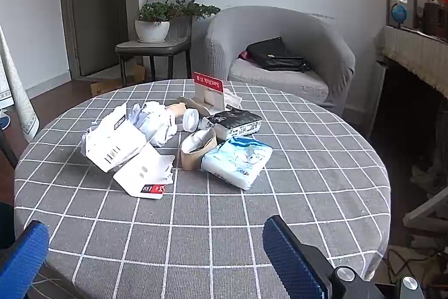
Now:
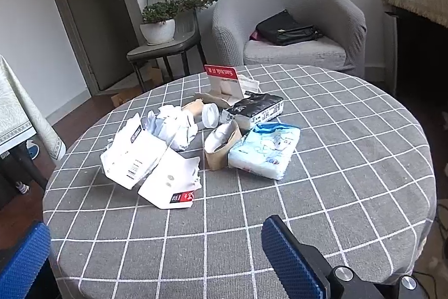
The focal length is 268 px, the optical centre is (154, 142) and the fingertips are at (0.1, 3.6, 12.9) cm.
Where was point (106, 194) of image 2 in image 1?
[80, 173]
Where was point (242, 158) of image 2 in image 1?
[214, 164]
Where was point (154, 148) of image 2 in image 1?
[135, 139]
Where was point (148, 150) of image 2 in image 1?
[129, 140]
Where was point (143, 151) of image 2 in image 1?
[123, 139]
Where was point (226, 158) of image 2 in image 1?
[200, 161]
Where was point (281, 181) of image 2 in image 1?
[247, 191]
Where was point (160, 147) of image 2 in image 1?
[140, 139]
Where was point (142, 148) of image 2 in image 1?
[123, 137]
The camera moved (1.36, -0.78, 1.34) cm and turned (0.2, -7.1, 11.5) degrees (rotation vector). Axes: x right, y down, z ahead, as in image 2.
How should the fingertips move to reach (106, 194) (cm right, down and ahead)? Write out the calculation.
Same point in image 1: (80, 173)
Lens distortion: too large to triangulate
Depth by eye: about 27.8 cm
Right of the camera: about -5.1 cm
Down from the camera: about 5.5 cm
From the fingertips = (right, down, depth) - fingertips = (-5.1, 5.5, 27.8) - (0.1, 3.6, 12.9) = (-5.2, 1.9, 14.9) cm
Would closing now pinch that exact spot? no
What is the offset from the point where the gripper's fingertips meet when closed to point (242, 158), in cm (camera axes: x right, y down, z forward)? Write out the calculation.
Same point in image 1: (214, 164)
Lens distortion: too large to triangulate
Depth by eye: about 23.1 cm
Right of the camera: about 7.8 cm
Down from the camera: about 1.5 cm
From the fingertips = (right, down, depth) - fingertips = (7.8, 1.5, 23.1) - (0.1, 3.6, 12.9) = (7.7, -2.1, 10.2) cm
Would closing now pinch that exact spot? no
